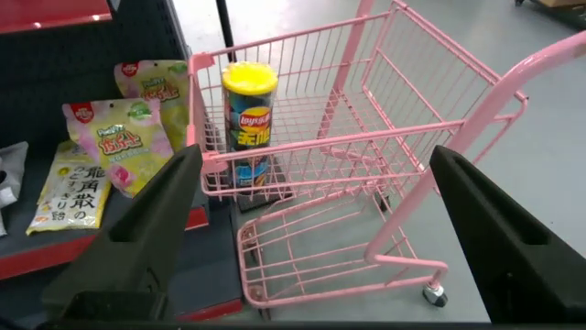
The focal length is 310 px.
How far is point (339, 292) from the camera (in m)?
0.837
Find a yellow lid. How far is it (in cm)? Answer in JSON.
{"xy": [249, 77], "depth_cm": 37.7}
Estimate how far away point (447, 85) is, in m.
1.738
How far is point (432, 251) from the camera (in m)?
1.032
